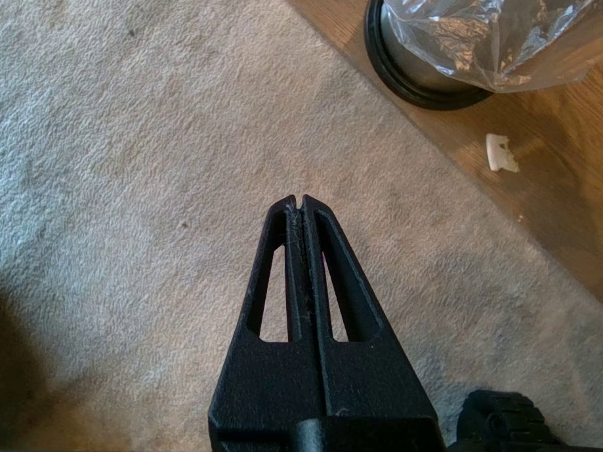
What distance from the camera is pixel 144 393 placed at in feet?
1.99

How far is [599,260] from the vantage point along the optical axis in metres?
0.68

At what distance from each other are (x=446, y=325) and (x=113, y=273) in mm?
493

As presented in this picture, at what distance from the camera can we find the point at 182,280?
610mm

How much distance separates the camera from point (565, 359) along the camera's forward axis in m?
0.68

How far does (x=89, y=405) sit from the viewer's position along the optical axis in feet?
1.97

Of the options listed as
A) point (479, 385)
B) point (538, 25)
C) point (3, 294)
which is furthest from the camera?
point (479, 385)

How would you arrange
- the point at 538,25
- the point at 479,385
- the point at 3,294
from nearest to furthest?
the point at 538,25
the point at 3,294
the point at 479,385

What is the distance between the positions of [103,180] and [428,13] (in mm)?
467

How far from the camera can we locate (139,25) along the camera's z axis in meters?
0.60

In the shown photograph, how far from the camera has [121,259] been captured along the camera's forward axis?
0.60 m

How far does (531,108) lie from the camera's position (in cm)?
66.3

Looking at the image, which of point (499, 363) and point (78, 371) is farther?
point (499, 363)

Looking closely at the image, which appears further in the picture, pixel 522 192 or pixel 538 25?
pixel 522 192

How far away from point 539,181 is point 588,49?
328 mm

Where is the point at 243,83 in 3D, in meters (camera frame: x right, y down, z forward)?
(-0.084, -0.203, 0.614)

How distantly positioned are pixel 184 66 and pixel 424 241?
429mm

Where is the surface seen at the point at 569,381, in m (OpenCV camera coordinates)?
(0.401, 0.235, 0.678)

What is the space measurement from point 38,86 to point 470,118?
24.62 inches

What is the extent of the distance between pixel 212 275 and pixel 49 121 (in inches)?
12.66

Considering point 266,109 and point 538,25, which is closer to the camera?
point 538,25

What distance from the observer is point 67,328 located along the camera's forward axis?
0.59 m

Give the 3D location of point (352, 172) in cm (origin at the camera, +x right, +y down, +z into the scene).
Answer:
(7.2, -7.7, 63.5)
